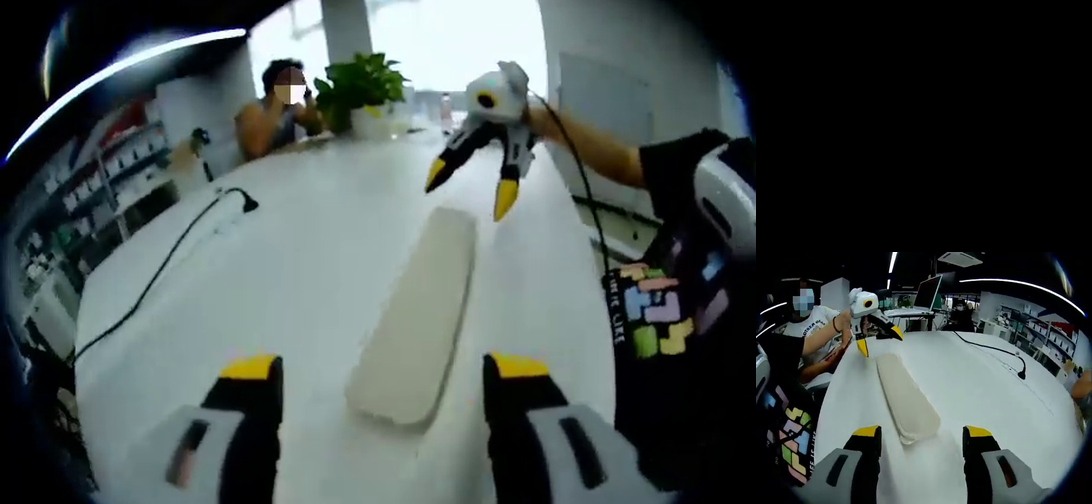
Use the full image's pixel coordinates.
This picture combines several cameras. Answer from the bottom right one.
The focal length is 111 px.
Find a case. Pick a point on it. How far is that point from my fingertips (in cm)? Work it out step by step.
Where the fingertips would meet: pixel (931, 422), depth ≈ 12.8 cm
Case: pixel (904, 396), depth ≈ 20.4 cm
Forward = object depth − fingertip depth = 20.4 − 12.8 = 7.6 cm
Right of the fingertips ≈ -4.4 cm
Down from the fingertips ≈ -2.0 cm
Total distance = √(forward² + right² + down²) = √(7.6² + (-4.4)² + (-2.0)²) = 9.0 cm
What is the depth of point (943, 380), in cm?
25.3
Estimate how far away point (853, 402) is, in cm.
18.1
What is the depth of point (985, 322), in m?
2.63
